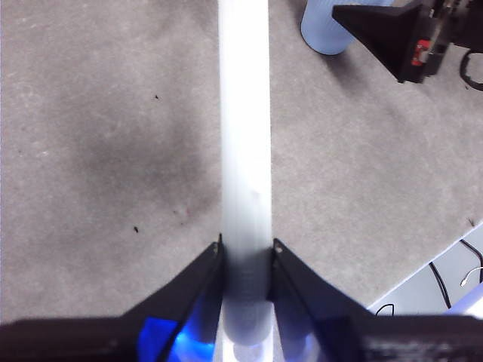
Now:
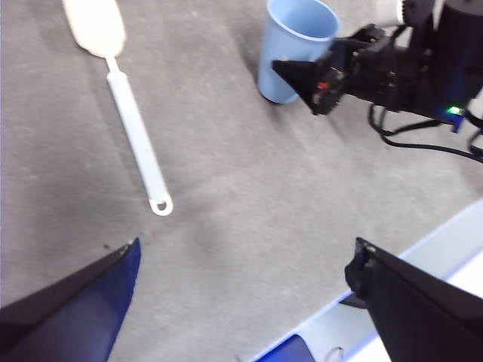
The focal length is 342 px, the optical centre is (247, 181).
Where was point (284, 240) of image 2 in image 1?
[343, 211]
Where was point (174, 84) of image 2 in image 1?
[199, 26]
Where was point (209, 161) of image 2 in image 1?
hidden
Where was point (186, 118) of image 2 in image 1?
[216, 67]
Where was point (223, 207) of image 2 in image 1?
hidden
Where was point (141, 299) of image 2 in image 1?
hidden
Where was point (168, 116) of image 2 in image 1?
[195, 67]
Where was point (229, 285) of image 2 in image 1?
hidden
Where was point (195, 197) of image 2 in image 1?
hidden
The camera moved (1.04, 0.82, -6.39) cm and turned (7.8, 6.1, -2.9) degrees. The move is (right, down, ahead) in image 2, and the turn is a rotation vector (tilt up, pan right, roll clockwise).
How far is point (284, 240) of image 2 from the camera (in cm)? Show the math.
In image 1: (343, 211)
Lens distortion: small
With the camera's turn undone = (343, 211) rotated by (-7.8, -6.1, 2.9) degrees = (304, 261)
Shift in y = 261 - 240 = 21 px
Pixels from centre = 261 - 181 = 80 px
Depth = (focal length * move down - pixels from centre * move ahead) / shift = (342 * 0.82 - 80 * (-6.39)) / 21 = (280.44 - (-511.2)) / 21 = 791.64 / 21 = 37.7 cm
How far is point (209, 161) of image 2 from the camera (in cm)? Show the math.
In image 1: hidden, so can't triangulate
Depth: about 39.0 cm
